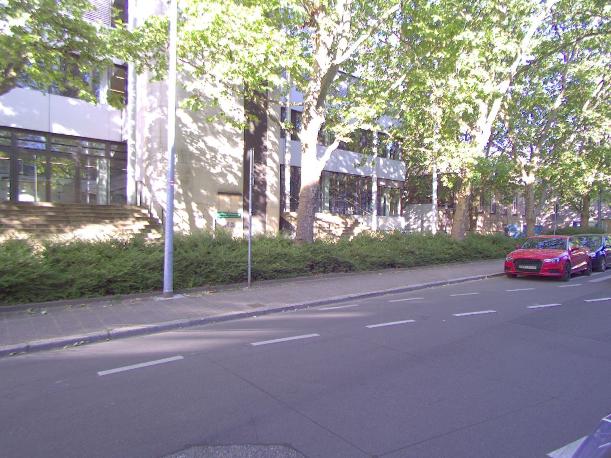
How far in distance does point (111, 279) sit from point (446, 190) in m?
44.1

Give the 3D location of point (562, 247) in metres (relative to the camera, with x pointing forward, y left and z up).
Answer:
(12.55, -8.26, -0.57)

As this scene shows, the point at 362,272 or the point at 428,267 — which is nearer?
the point at 362,272

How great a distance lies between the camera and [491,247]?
1783cm

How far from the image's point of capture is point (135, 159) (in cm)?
1626

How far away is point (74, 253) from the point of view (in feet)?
25.8

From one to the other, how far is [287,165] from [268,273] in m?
12.4

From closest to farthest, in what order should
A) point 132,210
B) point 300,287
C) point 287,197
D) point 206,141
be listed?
point 300,287 < point 132,210 < point 206,141 < point 287,197

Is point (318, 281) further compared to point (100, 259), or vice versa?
point (318, 281)

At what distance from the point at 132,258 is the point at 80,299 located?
142cm

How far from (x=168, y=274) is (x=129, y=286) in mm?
780

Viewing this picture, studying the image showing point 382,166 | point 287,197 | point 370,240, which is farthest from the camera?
point 382,166

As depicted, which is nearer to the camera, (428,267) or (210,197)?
(428,267)

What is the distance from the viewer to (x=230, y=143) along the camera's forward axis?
18.1 m

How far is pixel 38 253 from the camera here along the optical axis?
308 inches

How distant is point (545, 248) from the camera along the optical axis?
12571 millimetres

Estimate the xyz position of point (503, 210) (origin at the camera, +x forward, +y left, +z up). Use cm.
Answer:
(5359, -2725, 252)

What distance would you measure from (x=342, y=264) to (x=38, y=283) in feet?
24.8

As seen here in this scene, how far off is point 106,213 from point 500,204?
51.3 meters

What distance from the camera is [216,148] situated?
17583mm

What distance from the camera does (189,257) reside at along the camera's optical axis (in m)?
9.17

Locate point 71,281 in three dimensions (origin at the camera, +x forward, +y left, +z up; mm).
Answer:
(7377, 4465, -968)

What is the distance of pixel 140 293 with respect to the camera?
7.82 metres
